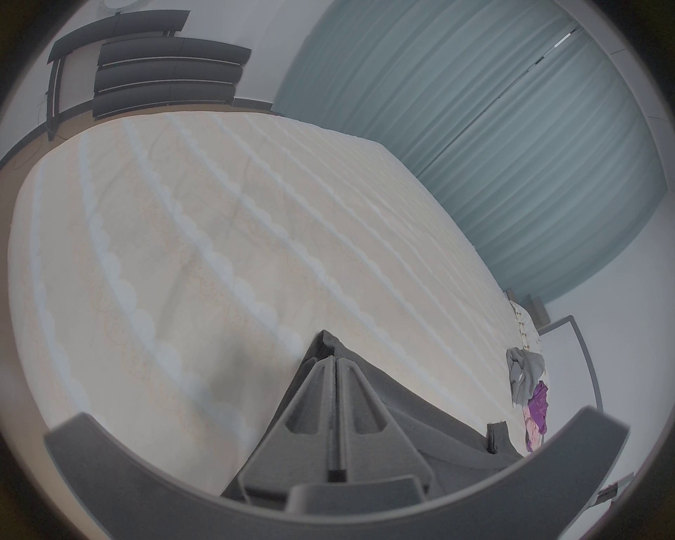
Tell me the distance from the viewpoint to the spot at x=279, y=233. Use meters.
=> 0.196 m.
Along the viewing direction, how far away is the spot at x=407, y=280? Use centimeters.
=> 29.7 cm.
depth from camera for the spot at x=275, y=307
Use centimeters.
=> 15.3 cm.
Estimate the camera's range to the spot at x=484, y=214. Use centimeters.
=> 112.5 cm.
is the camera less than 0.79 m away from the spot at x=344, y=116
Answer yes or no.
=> No.
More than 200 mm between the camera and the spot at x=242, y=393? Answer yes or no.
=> No.
